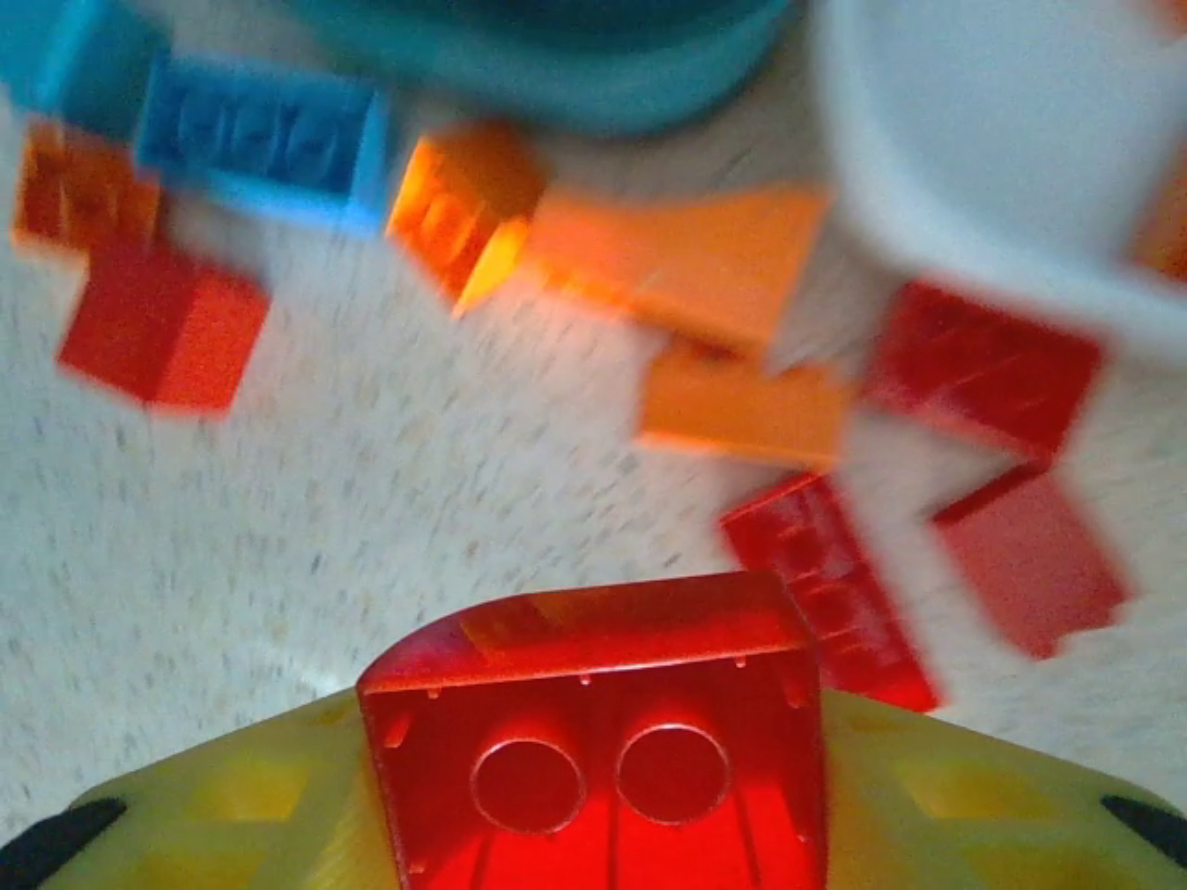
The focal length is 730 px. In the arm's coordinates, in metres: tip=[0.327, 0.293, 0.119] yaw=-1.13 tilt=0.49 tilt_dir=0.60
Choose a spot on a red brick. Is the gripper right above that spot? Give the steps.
Red brick: at (594, 668)
Spot straight below the gripper: (607, 721)
Gap right in the image ≈ 0.001 m
Gap up in the image ≈ 0.013 m
Image right, in the arm's axes = (cos(yaw), sin(yaw)) = (cos(-1.13), sin(-1.13)) = (0.427, -0.904)
Image up, in the arm's axes = (-sin(yaw), cos(yaw)) = (0.904, 0.427)
Move = gap right * image right + gap up * image up = 0.001 * (0.427, -0.904) + 0.013 * (0.904, 0.427) = (0.012, 0.005) m
Goal = tip + move = (0.327, 0.293) + (0.012, 0.005) = (0.339, 0.298) m
Length of the move = sqrt(0.012^2 + 0.005^2) = 0.013 m
Lined up (within 0.02 m)? 0.013 < 0.02, so yes
